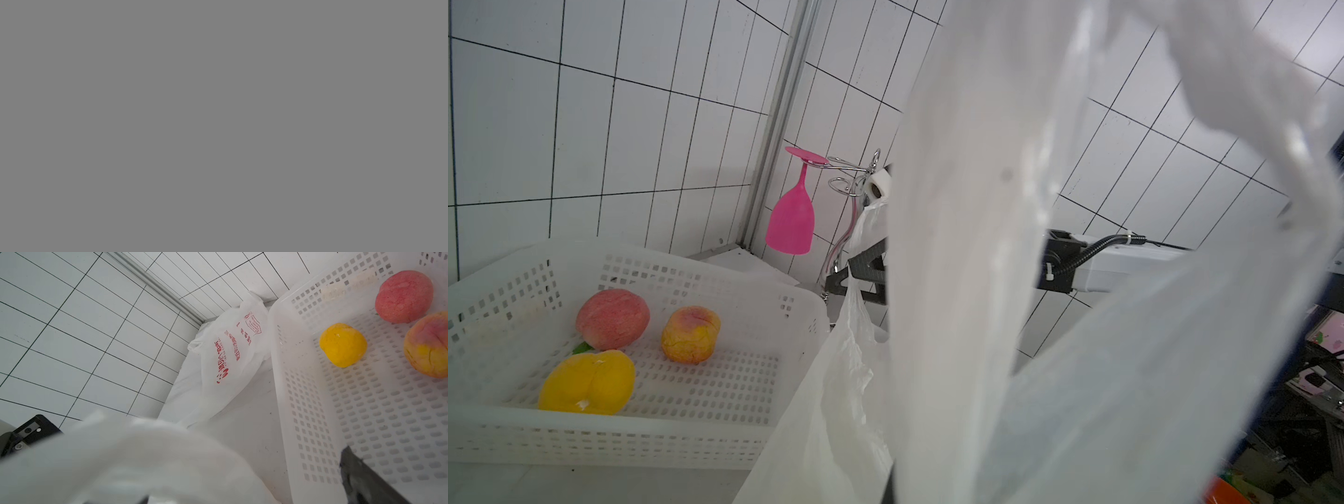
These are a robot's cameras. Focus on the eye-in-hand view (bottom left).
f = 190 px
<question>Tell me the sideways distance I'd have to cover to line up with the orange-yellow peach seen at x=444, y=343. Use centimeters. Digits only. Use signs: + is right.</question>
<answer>+22.0</answer>
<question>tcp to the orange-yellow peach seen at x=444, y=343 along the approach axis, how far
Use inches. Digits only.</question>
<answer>5.2</answer>
